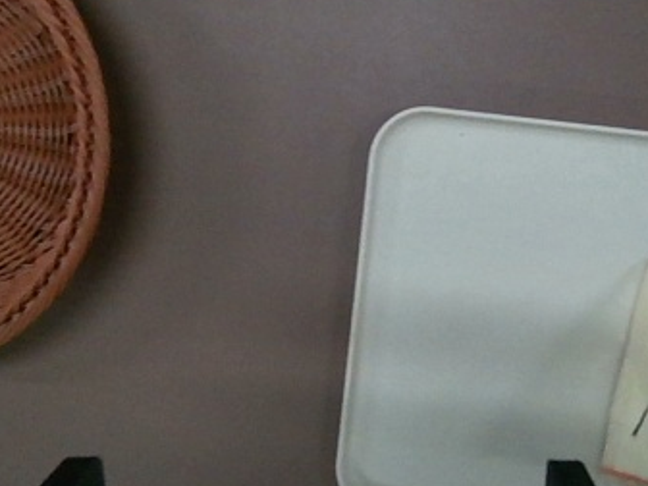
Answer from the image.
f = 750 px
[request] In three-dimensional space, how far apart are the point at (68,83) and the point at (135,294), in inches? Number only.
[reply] 5.5
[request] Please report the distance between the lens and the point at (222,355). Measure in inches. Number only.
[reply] 19.7
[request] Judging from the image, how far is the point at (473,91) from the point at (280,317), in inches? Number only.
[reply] 7.4
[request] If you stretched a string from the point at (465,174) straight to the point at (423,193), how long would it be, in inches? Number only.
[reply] 1.1
